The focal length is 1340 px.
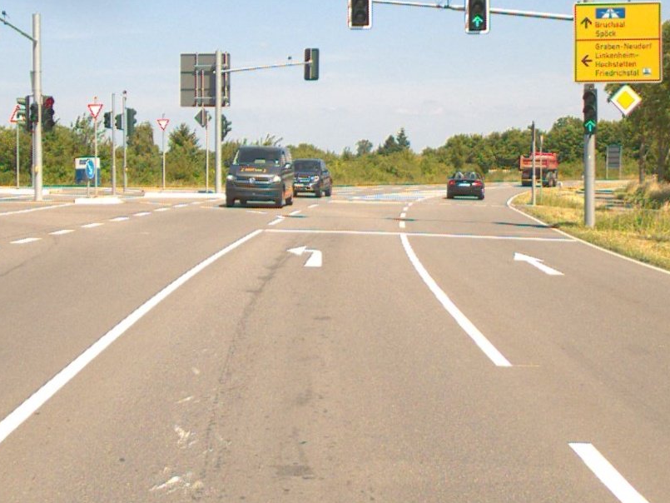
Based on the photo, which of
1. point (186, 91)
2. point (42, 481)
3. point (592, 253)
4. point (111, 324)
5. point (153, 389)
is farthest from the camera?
point (186, 91)

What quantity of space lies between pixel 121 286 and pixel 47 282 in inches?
45.7

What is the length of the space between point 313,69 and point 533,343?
157ft

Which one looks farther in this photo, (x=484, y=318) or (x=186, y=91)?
(x=186, y=91)

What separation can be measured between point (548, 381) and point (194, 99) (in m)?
50.8

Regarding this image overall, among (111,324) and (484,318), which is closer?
(111,324)

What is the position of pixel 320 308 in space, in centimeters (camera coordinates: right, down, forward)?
(-16, 58, 1439)

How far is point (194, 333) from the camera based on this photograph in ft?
40.3

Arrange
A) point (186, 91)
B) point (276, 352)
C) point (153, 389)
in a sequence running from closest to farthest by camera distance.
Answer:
point (153, 389) → point (276, 352) → point (186, 91)

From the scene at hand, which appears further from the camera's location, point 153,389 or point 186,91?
point 186,91

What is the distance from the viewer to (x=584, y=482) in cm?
669

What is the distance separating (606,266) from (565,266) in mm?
666

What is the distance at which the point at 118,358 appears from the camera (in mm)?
10558

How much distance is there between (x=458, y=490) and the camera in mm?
6501

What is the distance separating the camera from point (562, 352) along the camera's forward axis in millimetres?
11360

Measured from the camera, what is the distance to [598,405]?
28.9 feet

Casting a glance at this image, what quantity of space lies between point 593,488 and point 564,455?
754 mm

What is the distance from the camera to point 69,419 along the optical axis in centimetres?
810

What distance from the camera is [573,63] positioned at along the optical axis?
35.2m

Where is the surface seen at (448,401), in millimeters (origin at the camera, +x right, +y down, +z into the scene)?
(741, 936, 8915)

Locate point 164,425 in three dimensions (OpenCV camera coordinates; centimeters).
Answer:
(-100, 97, 793)

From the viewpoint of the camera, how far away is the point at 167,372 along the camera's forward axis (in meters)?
10.1

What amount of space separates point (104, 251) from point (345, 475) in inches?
649
